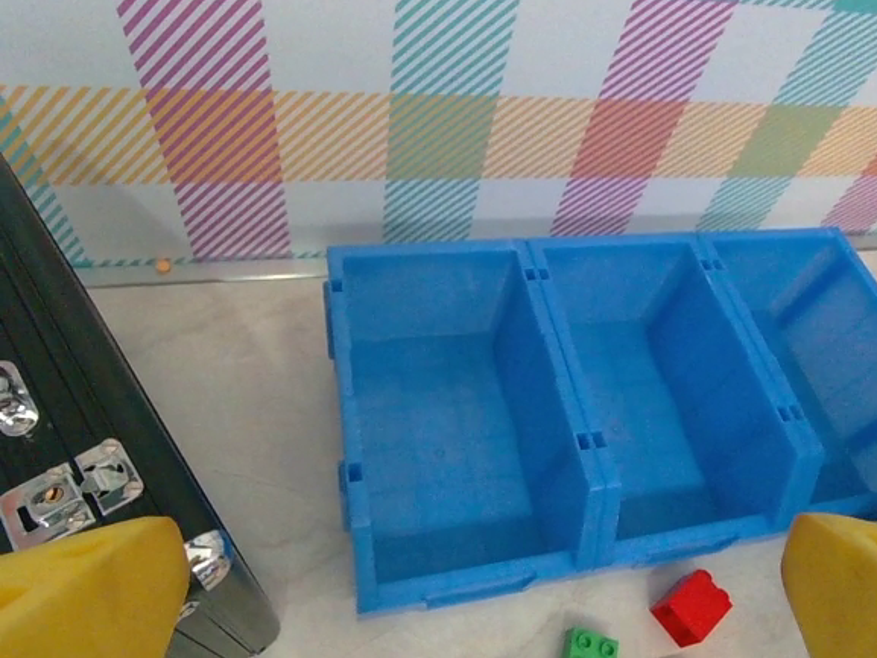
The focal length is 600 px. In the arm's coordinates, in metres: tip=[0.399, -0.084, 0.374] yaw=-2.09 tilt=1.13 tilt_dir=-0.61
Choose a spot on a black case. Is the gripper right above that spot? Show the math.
Black case: at (79, 382)
Spot straight below the gripper: below the picture
Error right in the picture ≈ -0.138 m
Error up in the picture ≈ 0.098 m
Picture right, in the arm's axes = (cos(yaw), sin(yaw)) = (cos(-2.09), sin(-2.09)) = (-0.496, -0.868)
Picture up, in the arm's axes = (-sin(yaw), cos(yaw)) = (0.868, -0.496)
Move = error right × picture right + error up × picture up = -0.138 × (-0.496, -0.868) + 0.098 × (0.868, -0.496) = (0.154, 0.071) m
New position = tip + move = (0.399, -0.084) + (0.154, 0.071) = (0.553, -0.013) m
Length of the move = √(0.154² + 0.071²) = 0.170 m
Lined up (within 0.02 m)? 0.170 ≥ 0.02, so no
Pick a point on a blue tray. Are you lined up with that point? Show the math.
Blue tray: at (566, 408)
Spot straight below the gripper: below the picture
Error right in the picture ≈ 0.101 m
Error up in the picture ≈ 0.167 m
Picture right, in the arm's axes = (cos(yaw), sin(yaw)) = (cos(-2.09), sin(-2.09)) = (-0.496, -0.868)
Picture up, in the arm's axes = (-sin(yaw), cos(yaw)) = (0.868, -0.496)
Move = error right × picture right + error up × picture up = 0.101 × (-0.496, -0.868) + 0.167 × (0.868, -0.496) = (0.095, -0.171) m
New position = tip + move = (0.399, -0.084) + (0.095, -0.171) = (0.494, -0.255) m
Length of the move = √(0.095² + (-0.171)²) = 0.196 m
Lined up (within 0.02 m)? 0.196 ≥ 0.02, so no
